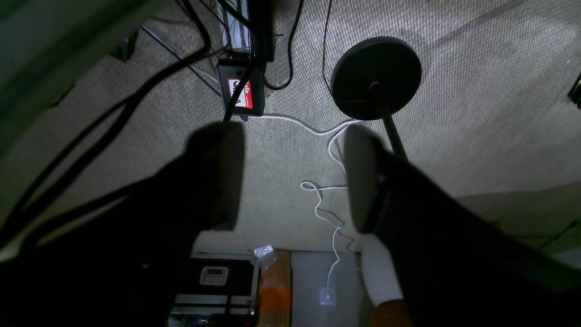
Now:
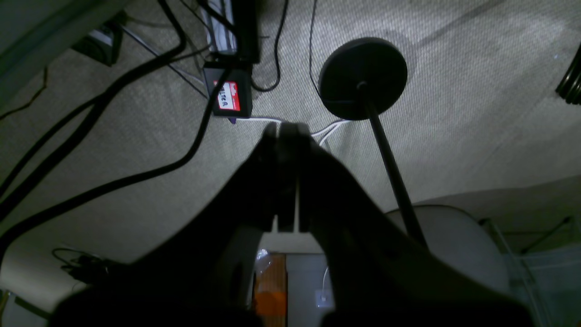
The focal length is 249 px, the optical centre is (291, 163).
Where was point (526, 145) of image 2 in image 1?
[538, 148]
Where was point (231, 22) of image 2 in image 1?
[247, 19]
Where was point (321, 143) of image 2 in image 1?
[332, 142]
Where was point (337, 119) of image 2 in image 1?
[348, 118]
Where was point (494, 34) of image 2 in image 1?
[512, 36]
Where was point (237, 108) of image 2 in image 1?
[249, 106]
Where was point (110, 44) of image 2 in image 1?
[126, 40]
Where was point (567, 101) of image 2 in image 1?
[578, 106]
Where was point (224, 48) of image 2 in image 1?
[239, 45]
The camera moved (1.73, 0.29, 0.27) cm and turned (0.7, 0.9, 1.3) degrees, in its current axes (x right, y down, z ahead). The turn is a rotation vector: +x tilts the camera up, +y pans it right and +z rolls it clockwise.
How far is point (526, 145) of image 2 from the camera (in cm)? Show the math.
In image 1: (538, 148)
Lens distortion: small
Corrected for the turn = (538, 148) rotated by (-0.7, -0.9, -1.3) degrees = (530, 146)
Disparity in x = 530 - 526 = 4 px, too small to triangulate
Depth ~ 84.6 cm
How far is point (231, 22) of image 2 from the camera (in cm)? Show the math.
In image 1: (247, 19)
Lens distortion: small
Corrected for the turn = (247, 19) rotated by (-0.7, -0.9, -1.3) degrees = (240, 24)
Disparity in x = 240 - 231 = 9 px, too small to triangulate
Depth ~ 49.0 cm
